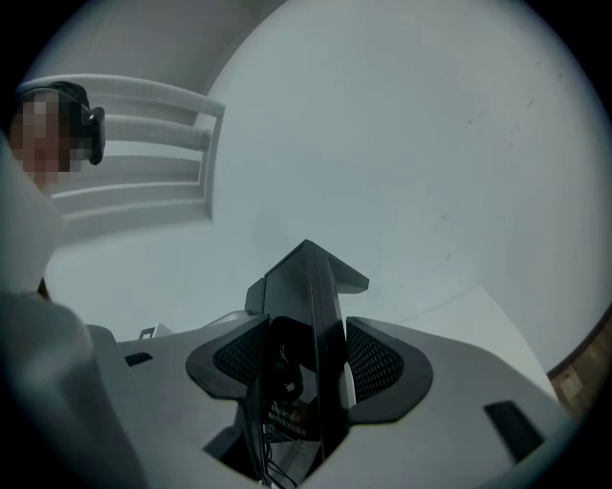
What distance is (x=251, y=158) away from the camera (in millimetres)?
519

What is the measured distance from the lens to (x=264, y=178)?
49.6 cm

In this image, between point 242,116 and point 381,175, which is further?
point 242,116

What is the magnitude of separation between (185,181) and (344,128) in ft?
3.474

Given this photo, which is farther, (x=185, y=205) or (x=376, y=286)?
(x=185, y=205)

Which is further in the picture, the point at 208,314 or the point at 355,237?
the point at 208,314

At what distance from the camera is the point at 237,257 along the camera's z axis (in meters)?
0.678

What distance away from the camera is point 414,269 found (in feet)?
0.967

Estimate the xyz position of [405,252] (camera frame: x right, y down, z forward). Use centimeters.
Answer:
(23.1, 2.3, 30.1)

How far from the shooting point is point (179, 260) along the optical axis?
574mm

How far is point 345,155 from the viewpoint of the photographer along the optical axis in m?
0.335

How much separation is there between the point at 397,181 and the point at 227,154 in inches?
29.77

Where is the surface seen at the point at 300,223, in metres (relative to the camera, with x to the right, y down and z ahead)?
(-0.021, -0.059, 0.445)

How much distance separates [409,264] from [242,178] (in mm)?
673

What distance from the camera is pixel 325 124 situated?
0.343 metres

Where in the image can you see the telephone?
(304,296)

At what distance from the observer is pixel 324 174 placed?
1.233ft

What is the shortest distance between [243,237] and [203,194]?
53.4cm
